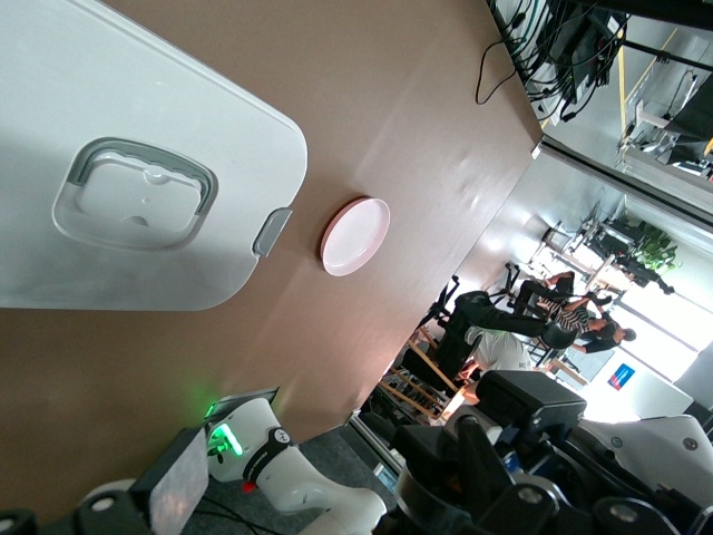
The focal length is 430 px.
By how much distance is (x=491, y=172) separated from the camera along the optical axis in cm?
124.0

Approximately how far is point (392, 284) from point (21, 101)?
0.991 meters

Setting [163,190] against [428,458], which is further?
[163,190]

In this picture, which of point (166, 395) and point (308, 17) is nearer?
point (308, 17)

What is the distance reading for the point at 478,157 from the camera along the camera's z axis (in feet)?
3.704

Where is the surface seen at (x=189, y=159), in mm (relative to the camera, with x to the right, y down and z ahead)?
(-149, -98, 376)

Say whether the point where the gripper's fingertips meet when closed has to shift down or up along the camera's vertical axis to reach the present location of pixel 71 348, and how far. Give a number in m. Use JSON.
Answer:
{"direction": "down", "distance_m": 0.042}

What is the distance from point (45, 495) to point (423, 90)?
0.964 m

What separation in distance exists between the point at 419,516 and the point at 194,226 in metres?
0.340

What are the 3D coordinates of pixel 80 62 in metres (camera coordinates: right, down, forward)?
(-0.183, -0.137, 0.280)

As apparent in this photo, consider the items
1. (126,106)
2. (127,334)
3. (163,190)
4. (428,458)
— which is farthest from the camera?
(127,334)

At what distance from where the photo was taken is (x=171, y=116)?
34.2cm

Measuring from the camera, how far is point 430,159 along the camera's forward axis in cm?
96.8

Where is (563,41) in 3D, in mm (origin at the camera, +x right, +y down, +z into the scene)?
(492, -560, 1038)

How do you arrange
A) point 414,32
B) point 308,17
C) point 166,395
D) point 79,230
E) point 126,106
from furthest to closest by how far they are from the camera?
point 166,395, point 414,32, point 308,17, point 79,230, point 126,106

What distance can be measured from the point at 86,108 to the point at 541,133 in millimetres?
1328

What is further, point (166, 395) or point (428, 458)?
point (166, 395)

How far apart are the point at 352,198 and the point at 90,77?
0.579 metres

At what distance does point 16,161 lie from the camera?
0.286 meters

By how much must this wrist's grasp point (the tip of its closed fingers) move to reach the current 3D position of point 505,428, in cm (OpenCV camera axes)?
(8.0, 1.3, 4.3)

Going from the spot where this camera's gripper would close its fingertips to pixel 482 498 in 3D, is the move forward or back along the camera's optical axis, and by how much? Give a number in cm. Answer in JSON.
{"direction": "back", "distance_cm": 4.7}

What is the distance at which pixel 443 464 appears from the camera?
17.2cm

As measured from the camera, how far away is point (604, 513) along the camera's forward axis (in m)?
0.097

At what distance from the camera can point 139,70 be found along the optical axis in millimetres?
308

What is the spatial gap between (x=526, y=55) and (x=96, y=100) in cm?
98.2

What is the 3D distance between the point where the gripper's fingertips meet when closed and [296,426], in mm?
1229

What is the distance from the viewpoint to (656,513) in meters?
0.096
